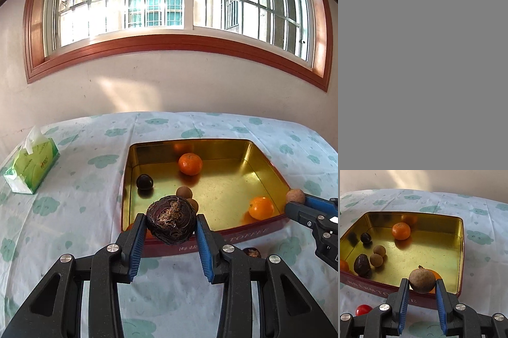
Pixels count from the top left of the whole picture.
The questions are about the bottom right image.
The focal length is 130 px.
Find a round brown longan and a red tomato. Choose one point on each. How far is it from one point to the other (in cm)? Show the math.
Round brown longan: pixel (421, 281), depth ~ 11.2 cm
Red tomato: pixel (363, 310), depth ~ 15.2 cm
Difference across the image ~ 9.8 cm
Depth difference = 15.2 - 11.2 = 4.0 cm
Distance = sqrt(difference across the image**2 + depth difference**2) = sqrt(9.8**2 + 4.0**2) = 10.6 cm
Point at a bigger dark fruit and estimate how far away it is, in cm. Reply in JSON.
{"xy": [362, 264], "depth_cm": 21.2}
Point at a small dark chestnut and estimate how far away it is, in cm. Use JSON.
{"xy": [366, 238], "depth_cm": 27.7}
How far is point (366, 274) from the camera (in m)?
0.226
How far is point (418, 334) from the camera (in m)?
0.151
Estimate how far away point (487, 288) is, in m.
0.190
